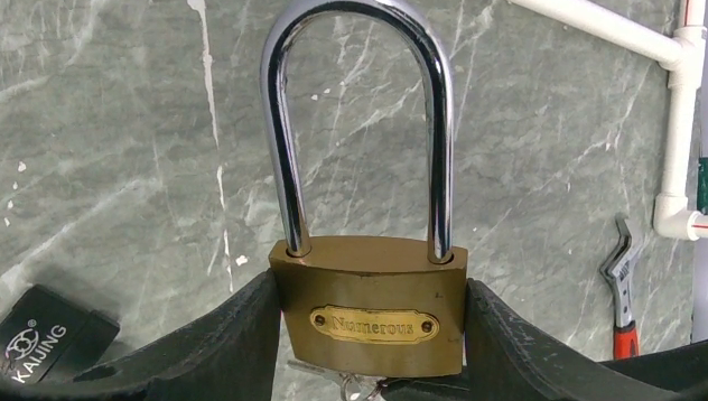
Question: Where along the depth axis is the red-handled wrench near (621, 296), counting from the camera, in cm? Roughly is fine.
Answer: Approx. 51 cm.

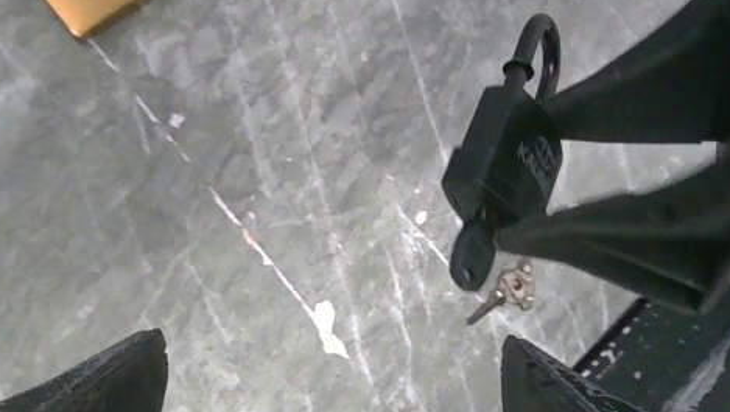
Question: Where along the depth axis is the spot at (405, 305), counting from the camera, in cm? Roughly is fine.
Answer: Approx. 38 cm.

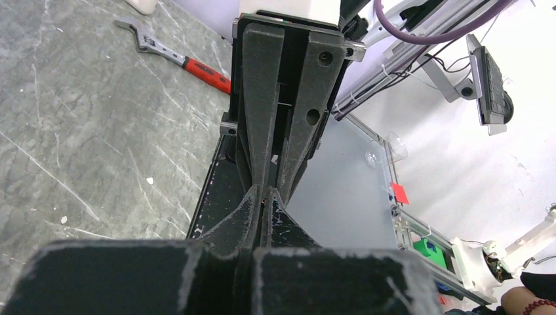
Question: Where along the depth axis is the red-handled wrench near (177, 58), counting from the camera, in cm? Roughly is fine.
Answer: Approx. 52 cm.

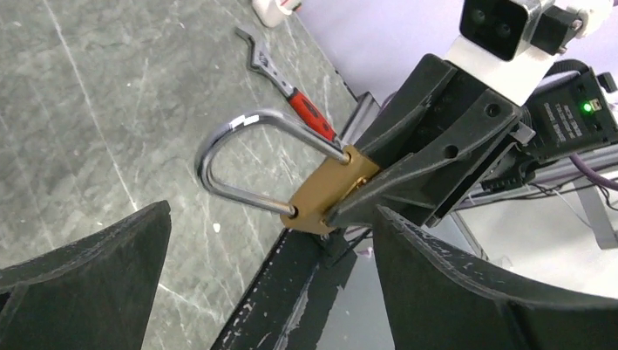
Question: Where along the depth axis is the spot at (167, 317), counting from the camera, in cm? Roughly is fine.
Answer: Approx. 35 cm.

